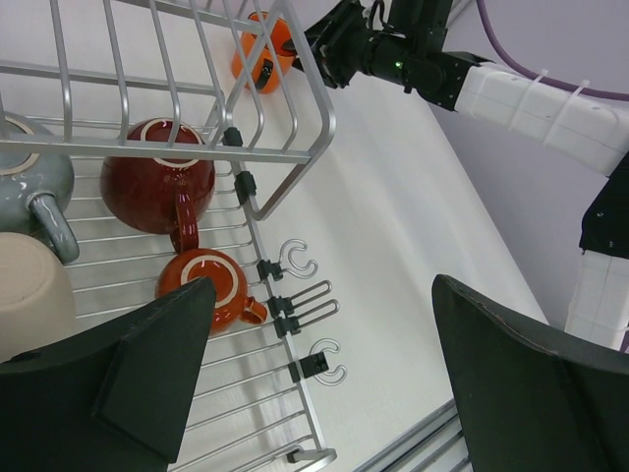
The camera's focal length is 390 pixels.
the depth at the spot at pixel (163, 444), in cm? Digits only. 10.4
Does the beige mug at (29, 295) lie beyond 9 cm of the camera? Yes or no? yes
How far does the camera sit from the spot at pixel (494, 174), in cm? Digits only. 85.6
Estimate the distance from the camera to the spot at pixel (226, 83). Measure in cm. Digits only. 59.4
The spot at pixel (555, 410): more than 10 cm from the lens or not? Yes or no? no
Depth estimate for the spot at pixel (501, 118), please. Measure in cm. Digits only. 41.5
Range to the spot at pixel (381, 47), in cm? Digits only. 49.0
